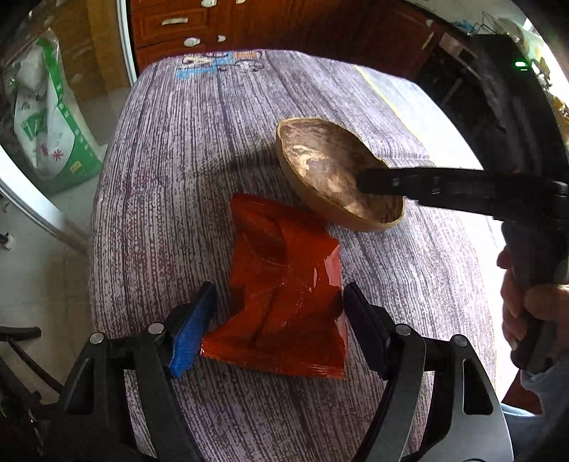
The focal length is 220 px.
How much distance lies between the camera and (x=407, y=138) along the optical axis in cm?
23.2

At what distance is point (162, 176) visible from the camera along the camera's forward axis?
147 millimetres

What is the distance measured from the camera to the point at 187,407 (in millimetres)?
90

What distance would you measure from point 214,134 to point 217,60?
0.173 metres

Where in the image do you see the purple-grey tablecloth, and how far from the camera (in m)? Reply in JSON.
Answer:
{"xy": [177, 160], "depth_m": 0.155}

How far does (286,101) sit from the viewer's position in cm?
21.0

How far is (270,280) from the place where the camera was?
106 mm

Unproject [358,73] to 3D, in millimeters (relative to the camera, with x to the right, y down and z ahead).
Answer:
(140, -279, 294)

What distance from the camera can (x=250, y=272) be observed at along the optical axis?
0.112 m

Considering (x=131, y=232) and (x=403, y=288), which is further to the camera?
(x=403, y=288)

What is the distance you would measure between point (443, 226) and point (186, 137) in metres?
0.266

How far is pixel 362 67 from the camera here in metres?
0.313

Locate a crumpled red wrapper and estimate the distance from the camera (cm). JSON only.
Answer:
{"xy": [284, 284], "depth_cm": 10.4}

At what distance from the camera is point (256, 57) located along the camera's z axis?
250 millimetres

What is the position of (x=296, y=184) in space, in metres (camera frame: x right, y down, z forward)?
(0.010, -0.027, 0.125)

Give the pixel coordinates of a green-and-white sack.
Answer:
(46,124)

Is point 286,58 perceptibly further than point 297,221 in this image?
Yes

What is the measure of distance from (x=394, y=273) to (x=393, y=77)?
434mm

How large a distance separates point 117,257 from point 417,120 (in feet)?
1.351

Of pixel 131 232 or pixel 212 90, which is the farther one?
pixel 212 90

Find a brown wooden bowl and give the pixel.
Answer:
(327,170)
